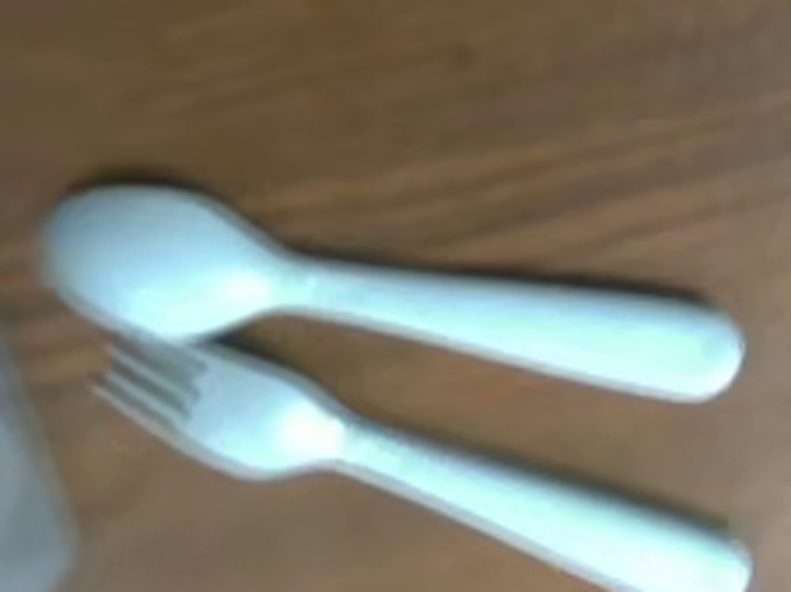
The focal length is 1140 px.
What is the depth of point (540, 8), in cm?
24.4
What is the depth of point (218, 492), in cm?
27.4
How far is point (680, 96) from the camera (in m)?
0.249
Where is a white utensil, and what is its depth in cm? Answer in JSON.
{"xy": [166, 267], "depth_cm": 25.5}
